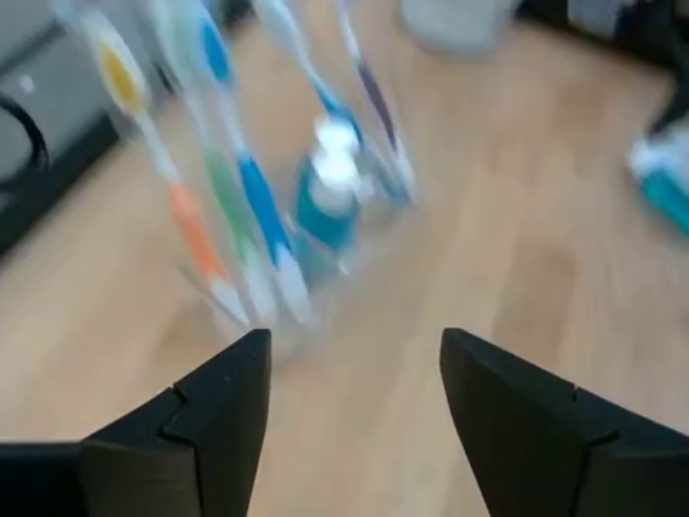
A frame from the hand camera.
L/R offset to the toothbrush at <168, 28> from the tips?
Left: 6 centimetres.
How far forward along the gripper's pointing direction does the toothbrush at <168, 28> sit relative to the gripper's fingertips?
10 centimetres.
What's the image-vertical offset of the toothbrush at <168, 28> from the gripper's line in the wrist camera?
Up: 8 centimetres.
